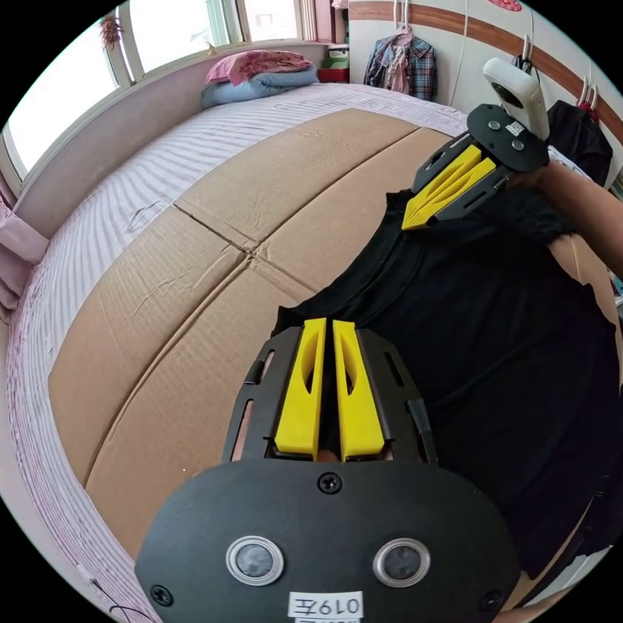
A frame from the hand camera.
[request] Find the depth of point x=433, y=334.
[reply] 22.2 cm
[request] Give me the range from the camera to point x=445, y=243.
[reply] 27.7 cm
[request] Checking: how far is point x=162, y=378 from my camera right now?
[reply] 23.8 cm
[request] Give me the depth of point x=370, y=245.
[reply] 28.6 cm
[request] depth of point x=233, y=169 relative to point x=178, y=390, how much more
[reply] 19.5 cm
